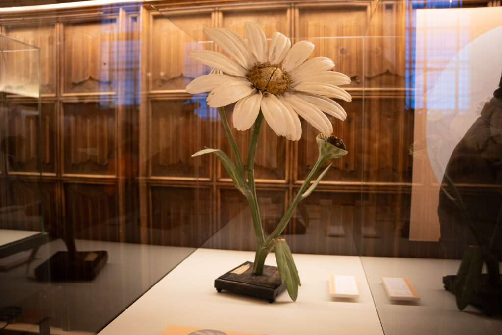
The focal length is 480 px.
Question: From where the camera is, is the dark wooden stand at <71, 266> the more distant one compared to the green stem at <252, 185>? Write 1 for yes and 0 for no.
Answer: 0

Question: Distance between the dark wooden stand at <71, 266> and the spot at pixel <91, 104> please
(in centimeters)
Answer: ~32.9 centimeters

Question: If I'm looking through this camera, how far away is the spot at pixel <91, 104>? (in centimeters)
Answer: ~98.9 centimeters

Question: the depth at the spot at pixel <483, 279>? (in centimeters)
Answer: ~67.0 centimeters

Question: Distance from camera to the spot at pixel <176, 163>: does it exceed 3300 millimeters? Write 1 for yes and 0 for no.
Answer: 0

